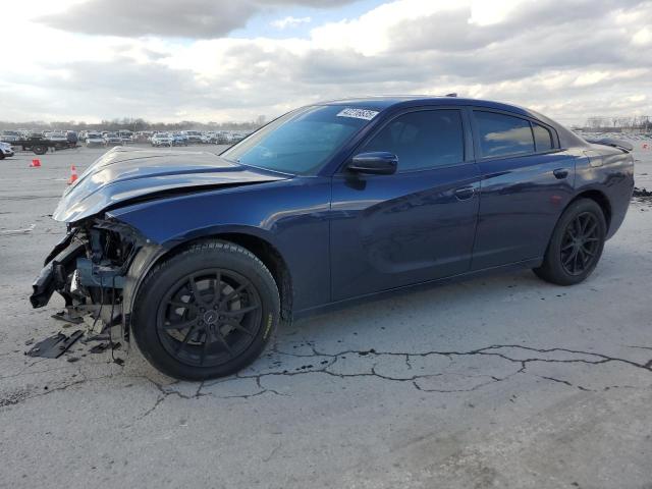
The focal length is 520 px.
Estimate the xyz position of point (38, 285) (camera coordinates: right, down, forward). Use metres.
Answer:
(-1.74, 0.25, 3.15)

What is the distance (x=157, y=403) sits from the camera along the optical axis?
2801 millimetres

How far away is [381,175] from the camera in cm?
352

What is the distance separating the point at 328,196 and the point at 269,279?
651 mm

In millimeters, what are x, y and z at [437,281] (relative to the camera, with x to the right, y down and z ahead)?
(843, 281, 3939)

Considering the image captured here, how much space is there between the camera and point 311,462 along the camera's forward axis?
235 centimetres

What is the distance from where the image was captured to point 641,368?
10.7 feet

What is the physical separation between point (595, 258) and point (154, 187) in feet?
13.5

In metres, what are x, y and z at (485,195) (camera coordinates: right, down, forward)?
(1.22, -0.38, 4.00)

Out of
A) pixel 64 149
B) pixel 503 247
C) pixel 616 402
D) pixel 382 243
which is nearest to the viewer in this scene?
pixel 616 402

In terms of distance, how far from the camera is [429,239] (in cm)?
373

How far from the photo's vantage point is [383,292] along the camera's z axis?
365cm

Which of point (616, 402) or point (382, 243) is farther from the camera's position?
point (382, 243)

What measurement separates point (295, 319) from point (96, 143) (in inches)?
2102

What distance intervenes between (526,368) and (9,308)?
12.7 ft

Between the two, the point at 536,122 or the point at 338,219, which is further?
the point at 536,122

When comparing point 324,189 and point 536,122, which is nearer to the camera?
point 324,189

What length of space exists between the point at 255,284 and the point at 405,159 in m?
1.45

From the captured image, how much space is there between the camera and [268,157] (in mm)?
3828

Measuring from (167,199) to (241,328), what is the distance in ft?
2.85

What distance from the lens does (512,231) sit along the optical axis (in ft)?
14.0

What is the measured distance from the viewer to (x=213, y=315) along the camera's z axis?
3002 mm

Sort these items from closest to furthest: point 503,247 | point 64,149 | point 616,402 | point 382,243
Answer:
point 616,402 → point 382,243 → point 503,247 → point 64,149
